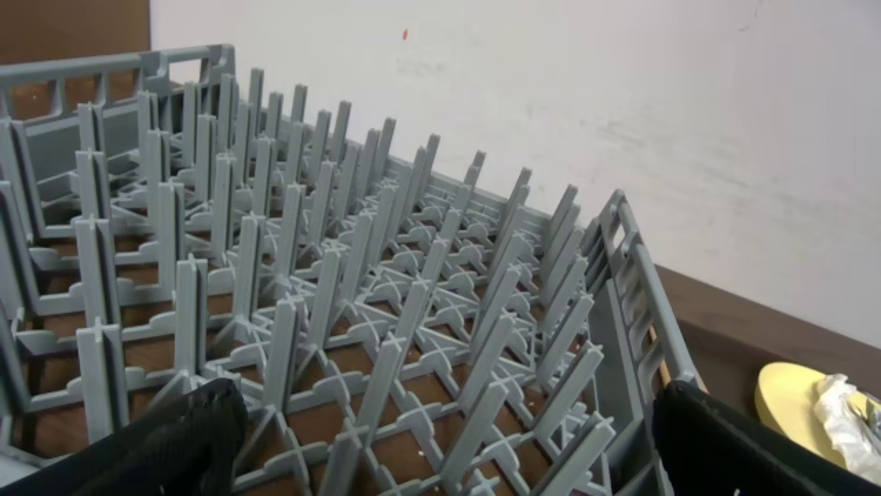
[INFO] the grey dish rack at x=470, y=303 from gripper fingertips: 29 cm
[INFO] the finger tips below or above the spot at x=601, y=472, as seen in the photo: above
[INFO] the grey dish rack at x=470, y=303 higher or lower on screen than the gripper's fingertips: higher
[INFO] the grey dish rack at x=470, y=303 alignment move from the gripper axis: right 2 cm, down 14 cm
